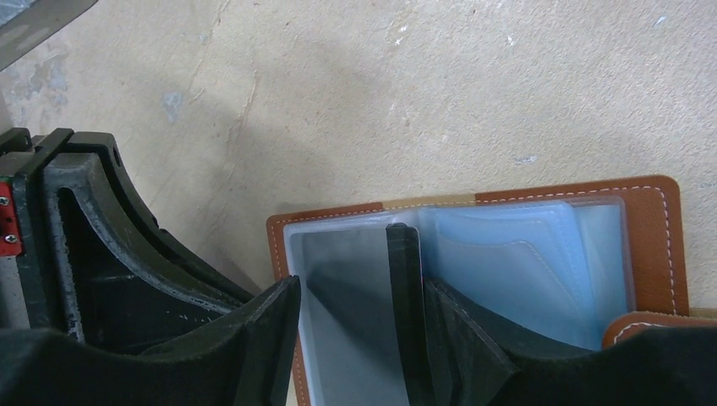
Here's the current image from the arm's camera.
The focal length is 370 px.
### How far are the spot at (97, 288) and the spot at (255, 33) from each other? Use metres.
roughly 0.132 metres

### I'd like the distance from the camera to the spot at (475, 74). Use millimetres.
roughly 141 millimetres

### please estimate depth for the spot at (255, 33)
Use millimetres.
roughly 179 millimetres

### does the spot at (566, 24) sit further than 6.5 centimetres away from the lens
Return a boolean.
true

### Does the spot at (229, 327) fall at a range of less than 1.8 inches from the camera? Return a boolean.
false

